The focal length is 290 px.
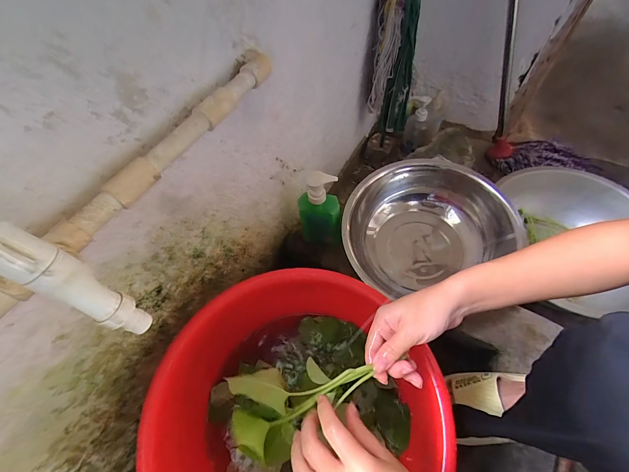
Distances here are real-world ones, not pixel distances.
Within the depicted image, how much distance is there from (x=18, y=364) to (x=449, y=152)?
0.920 m

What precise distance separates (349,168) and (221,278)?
60.2cm

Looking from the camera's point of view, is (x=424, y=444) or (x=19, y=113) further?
(x=424, y=444)

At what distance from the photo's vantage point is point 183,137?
291mm

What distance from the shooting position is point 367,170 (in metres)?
0.988

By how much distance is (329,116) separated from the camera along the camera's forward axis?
672 millimetres

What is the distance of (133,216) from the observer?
0.319 metres

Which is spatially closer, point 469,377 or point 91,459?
point 91,459

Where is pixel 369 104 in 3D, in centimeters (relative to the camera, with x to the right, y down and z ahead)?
(14.5, -34.9, 77.4)

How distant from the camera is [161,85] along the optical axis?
0.286 m

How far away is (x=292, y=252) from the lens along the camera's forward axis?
0.715m

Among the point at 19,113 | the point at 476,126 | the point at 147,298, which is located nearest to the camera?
the point at 19,113

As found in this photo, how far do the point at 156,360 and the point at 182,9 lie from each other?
45.6cm

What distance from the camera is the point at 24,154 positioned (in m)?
0.215

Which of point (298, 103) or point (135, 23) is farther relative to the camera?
point (298, 103)

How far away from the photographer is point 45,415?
1.042 ft

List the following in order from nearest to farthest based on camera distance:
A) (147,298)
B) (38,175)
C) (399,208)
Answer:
(38,175)
(147,298)
(399,208)

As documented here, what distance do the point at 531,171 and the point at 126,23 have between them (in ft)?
2.845

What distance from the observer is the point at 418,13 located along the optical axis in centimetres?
63.5

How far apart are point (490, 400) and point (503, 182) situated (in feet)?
1.740

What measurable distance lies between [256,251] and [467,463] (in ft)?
1.736

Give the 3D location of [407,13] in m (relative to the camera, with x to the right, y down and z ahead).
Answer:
(0.202, -0.481, 0.633)

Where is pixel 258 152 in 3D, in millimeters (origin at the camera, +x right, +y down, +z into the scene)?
(-90, -134, 472)
